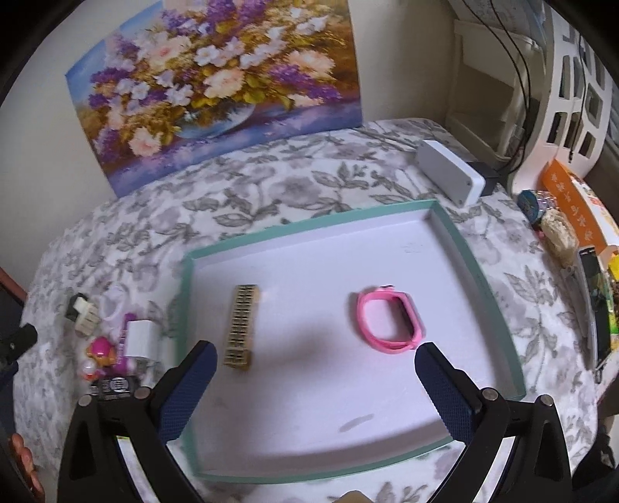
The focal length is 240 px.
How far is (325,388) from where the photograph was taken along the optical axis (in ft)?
0.60

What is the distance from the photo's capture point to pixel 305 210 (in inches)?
11.53

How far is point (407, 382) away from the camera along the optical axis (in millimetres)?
174

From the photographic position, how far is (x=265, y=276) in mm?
245

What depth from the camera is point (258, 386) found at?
18.8cm

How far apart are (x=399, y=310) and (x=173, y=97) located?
19.82 inches

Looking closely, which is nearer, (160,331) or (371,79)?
(160,331)

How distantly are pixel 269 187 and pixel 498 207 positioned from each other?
346 mm

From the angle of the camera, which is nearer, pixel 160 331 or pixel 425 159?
pixel 160 331

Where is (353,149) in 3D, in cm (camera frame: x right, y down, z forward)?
(6.6, -20.6, 35.8)

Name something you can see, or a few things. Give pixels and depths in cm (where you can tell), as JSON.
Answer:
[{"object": "teal-rimmed white tray", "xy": [310, 226], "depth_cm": 24.6}, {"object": "orange box", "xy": [573, 201]}, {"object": "patterned stick", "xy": [240, 327], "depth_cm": 20.2}, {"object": "flower painting", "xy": [217, 84], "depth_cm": 30.0}, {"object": "white box", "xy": [451, 175], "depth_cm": 26.1}, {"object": "pink watch band", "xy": [389, 319]}]

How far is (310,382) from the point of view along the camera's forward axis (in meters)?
0.19

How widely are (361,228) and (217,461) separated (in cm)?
28.3

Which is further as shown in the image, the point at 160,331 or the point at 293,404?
the point at 160,331

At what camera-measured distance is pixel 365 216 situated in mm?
247

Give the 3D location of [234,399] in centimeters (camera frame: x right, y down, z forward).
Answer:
(-7.1, 11.4, 18.3)

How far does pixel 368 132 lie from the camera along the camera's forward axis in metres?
0.39

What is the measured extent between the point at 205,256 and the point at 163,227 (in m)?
0.14
